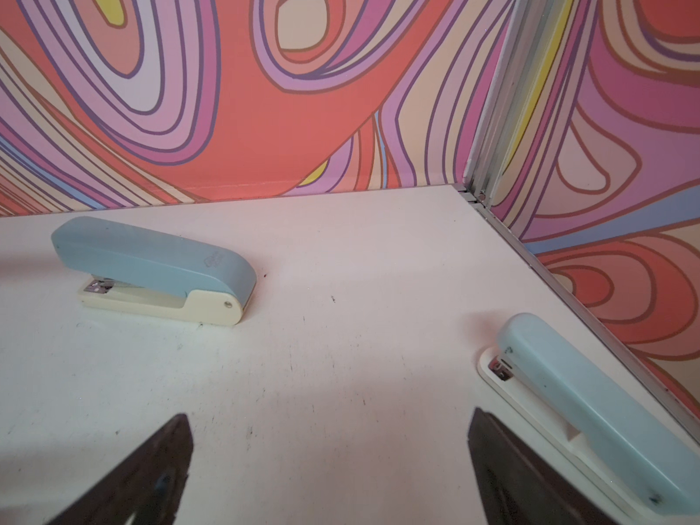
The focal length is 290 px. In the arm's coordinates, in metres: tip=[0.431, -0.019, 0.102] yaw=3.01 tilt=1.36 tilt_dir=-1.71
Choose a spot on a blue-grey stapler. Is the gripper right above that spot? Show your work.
Blue-grey stapler: at (624, 451)
Where the gripper would land: (331, 516)
Offset right in the picture: about 0.146 m
Offset up in the picture: about 0.017 m
Picture right, in the arm's axes = (cos(yaw), sin(yaw)) = (cos(3.01), sin(3.01)) = (-0.991, 0.131)
Picture up, in the arm's axes = (-sin(yaw), cos(yaw)) = (-0.131, -0.991)
Move = offset right * picture right + offset up * picture up = 0.146 * (-0.991, 0.131) + 0.017 * (-0.131, -0.991) = (-0.147, 0.002) m
New position = tip + move = (0.431, -0.019) + (-0.147, 0.002) = (0.284, -0.017) m
Length of the move = sqrt((-0.147)^2 + 0.002^2) = 0.147 m
Lined up (within 0.02 m)? 0.147 >= 0.02, so no
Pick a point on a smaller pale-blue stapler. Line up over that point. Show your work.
Smaller pale-blue stapler: at (158, 274)
Where the gripper would land: (331, 516)
Offset right in the picture: about -0.132 m
Offset up in the picture: about 0.123 m
Picture right, in the arm's axes = (cos(yaw), sin(yaw)) = (cos(3.01), sin(3.01)) = (-0.991, 0.131)
Picture up, in the arm's axes = (-sin(yaw), cos(yaw)) = (-0.131, -0.991)
Move = offset right * picture right + offset up * picture up = -0.132 * (-0.991, 0.131) + 0.123 * (-0.131, -0.991) = (0.115, -0.139) m
New position = tip + move = (0.431, -0.019) + (0.115, -0.139) = (0.546, -0.158) m
Length of the move = sqrt(0.115^2 + (-0.139)^2) = 0.180 m
Lined up before moving (within 0.02 m)? 0.180 >= 0.02, so no
